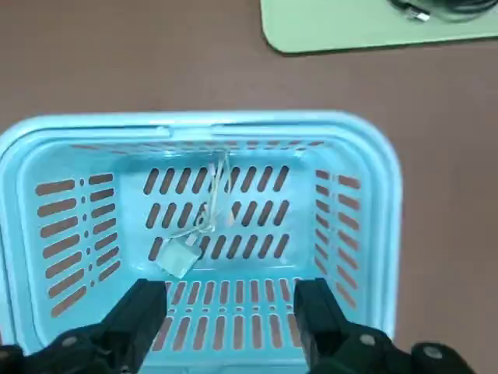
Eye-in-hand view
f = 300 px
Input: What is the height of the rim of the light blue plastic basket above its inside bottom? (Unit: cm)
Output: 17.9
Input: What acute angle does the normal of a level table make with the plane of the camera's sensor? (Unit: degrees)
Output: 82
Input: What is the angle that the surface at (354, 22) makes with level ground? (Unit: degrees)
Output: 1
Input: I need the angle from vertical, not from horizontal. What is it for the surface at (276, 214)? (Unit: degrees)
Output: 89
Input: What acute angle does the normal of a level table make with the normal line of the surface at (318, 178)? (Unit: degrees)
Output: 84
